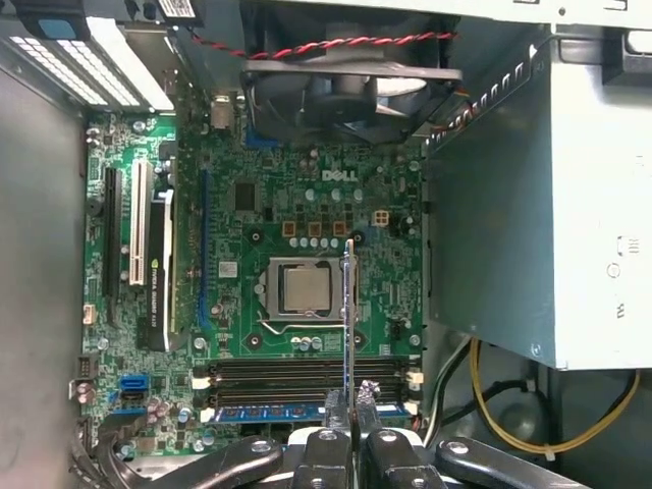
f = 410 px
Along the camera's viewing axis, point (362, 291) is 302 mm out.
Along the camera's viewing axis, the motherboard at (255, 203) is 297 mm out.
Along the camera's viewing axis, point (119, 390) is 278 mm out.
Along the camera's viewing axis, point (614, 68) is 166 mm out.
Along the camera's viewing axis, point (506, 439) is 255 mm out.
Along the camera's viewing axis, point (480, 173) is 233 mm out.
